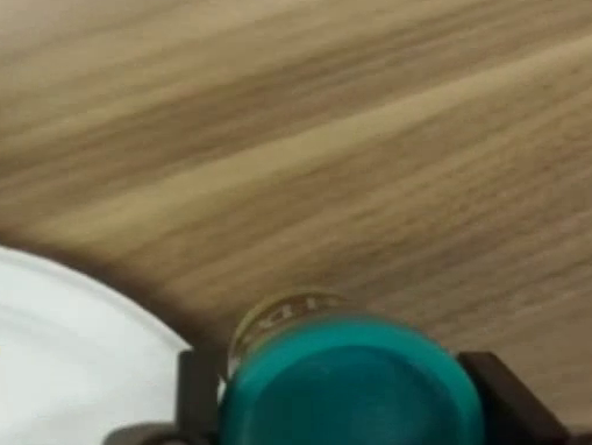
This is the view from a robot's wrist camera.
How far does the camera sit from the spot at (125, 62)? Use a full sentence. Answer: The estimated depth of the spot at (125, 62) from the camera is 225 mm.
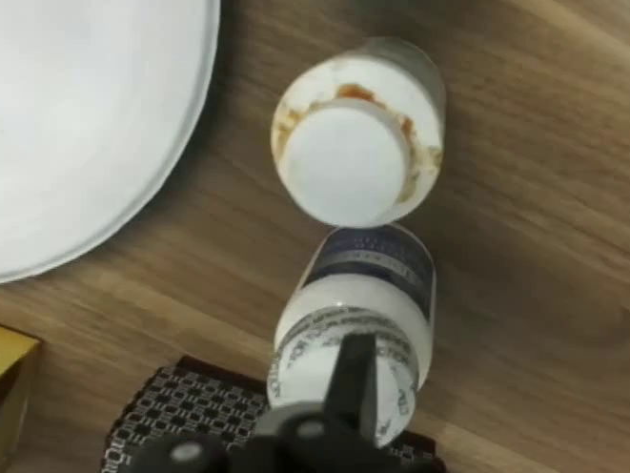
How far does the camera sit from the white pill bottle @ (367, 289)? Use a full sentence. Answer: The estimated depth of the white pill bottle @ (367, 289) from the camera is 196 mm.
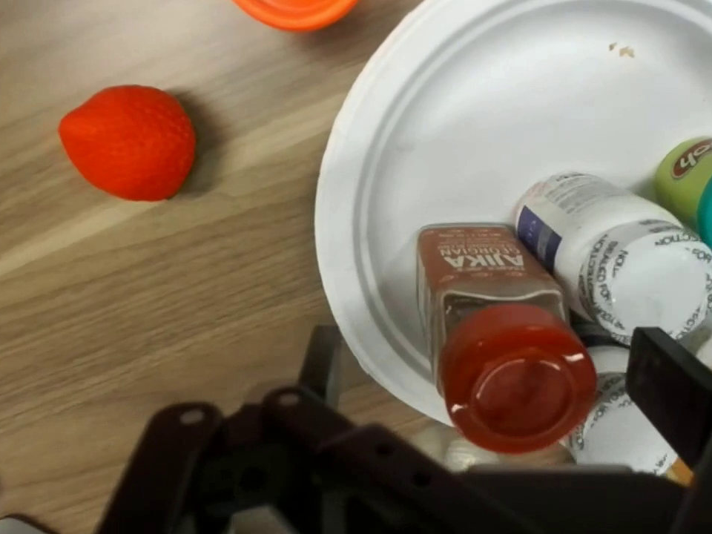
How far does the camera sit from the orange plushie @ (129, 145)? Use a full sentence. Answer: The estimated depth of the orange plushie @ (129, 145) from the camera is 198 mm.
